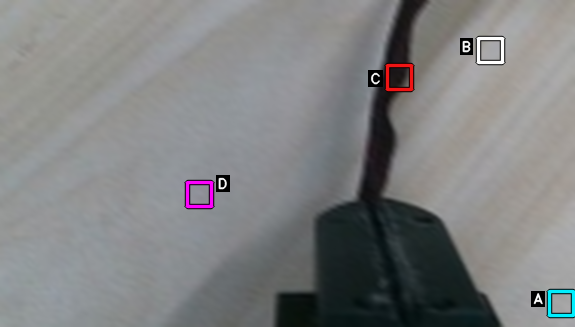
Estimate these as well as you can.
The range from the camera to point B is 12.8 cm.
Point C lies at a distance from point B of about 1.9 cm.
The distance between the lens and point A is 11.5 cm.
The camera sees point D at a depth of 12.4 cm.
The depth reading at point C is 12.7 cm.
